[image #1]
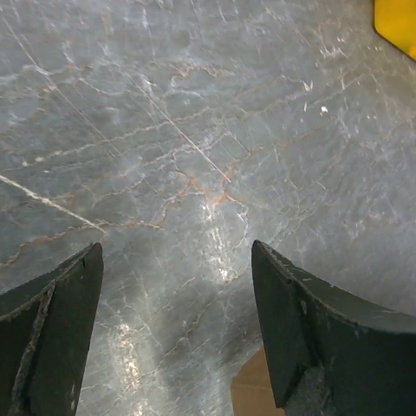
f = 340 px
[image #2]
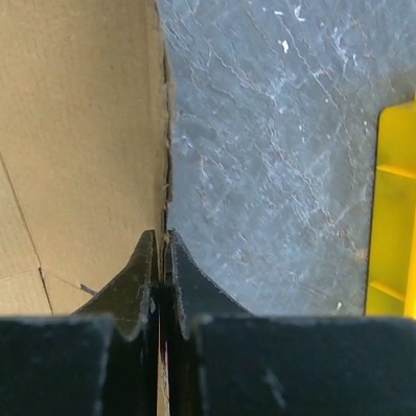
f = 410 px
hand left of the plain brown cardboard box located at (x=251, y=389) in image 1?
Yep
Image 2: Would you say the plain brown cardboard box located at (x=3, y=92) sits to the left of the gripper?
Yep
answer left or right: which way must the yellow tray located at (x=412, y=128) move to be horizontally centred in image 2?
Left
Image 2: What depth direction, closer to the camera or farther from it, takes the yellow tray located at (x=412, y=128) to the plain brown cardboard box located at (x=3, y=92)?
Closer
